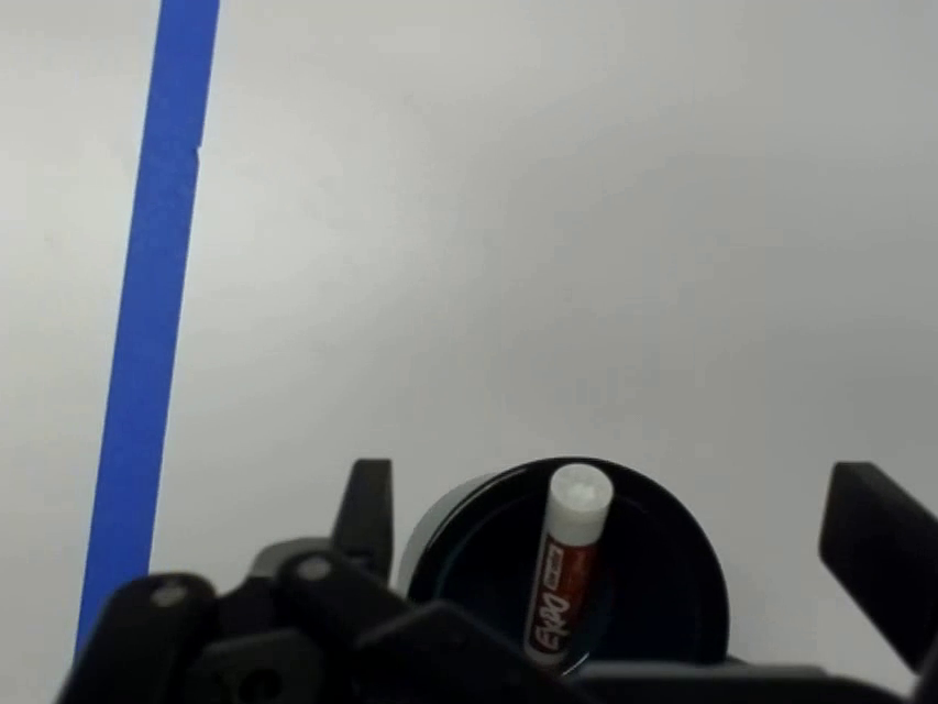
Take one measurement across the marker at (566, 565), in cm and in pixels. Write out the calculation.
Actual size ≈ 1.7 cm
Edge pixels: (538, 558), (590, 572)
Apparent size = √((590 - 538)² + (572 - 558)²) = 54 px
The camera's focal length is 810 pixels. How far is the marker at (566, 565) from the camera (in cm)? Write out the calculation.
Depth = focal length × actual size / apparent size = 810 × 1.7 / 54 = 25.5 cm
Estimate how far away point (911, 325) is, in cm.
37.1
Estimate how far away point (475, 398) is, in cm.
34.2
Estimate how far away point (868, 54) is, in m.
0.379
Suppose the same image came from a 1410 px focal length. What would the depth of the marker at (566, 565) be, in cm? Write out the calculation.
Depth = focal length × actual size / apparent size = 1410 × 1.7 / 54 = 44.4 cm
